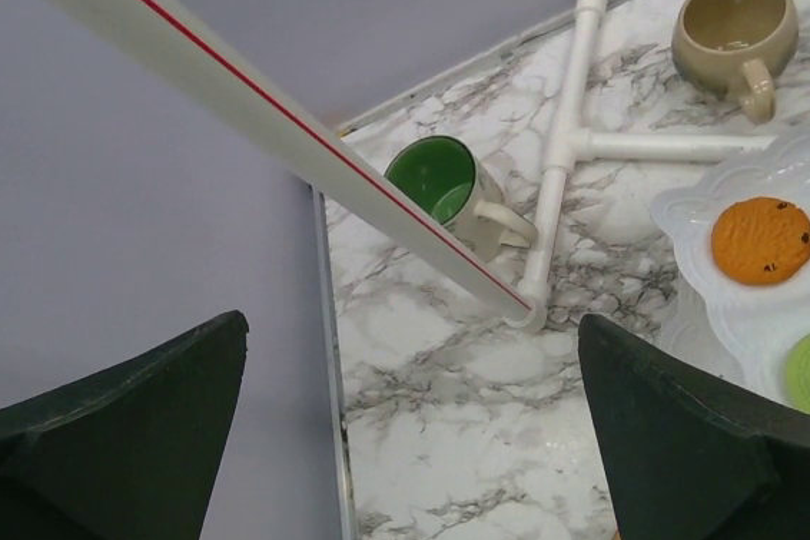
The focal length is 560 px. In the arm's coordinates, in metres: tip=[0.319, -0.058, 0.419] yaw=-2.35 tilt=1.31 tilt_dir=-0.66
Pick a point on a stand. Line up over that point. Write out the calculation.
Stand: pixel (752, 322)
Spot straight below the gripper: (626, 444)
Error right in the picture ≈ 0.094 m
Error up in the picture ≈ 0.028 m
Picture right, in the arm's axes = (cos(yaw), sin(yaw)) = (cos(-2.35), sin(-2.35)) = (-0.703, -0.711)
Picture up, in the arm's axes = (-sin(yaw), cos(yaw)) = (0.711, -0.703)
Move = error right × picture right + error up × picture up = 0.094 × (-0.703, -0.711) + 0.028 × (0.711, -0.703) = (-0.046, -0.087) m
Target = tip + move = (0.319, -0.058) + (-0.046, -0.087) = (0.273, -0.145) m
Length of the move = √((-0.046)² + (-0.087)²) = 0.098 m
Lined up before the move (within 0.02 m)? 0.098 ≥ 0.02, so no
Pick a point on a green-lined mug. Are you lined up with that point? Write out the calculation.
Green-lined mug: pixel (440, 184)
Spot straight below the gripper: (626, 444)
Error right in the picture ≈ -0.142 m
Error up in the picture ≈ 0.256 m
Picture right, in the arm's axes = (cos(yaw), sin(yaw)) = (cos(-2.35), sin(-2.35)) = (-0.703, -0.711)
Picture up, in the arm's axes = (-sin(yaw), cos(yaw)) = (0.711, -0.703)
Move = error right × picture right + error up × picture up = -0.142 × (-0.703, -0.711) + 0.256 × (0.711, -0.703) = (0.282, -0.079) m
Target = tip + move = (0.319, -0.058) + (0.282, -0.079) = (0.601, -0.137) m
Length of the move = √(0.282² + (-0.079)²) = 0.293 m
Lined up (within 0.02 m)? 0.293 ≥ 0.02, so no
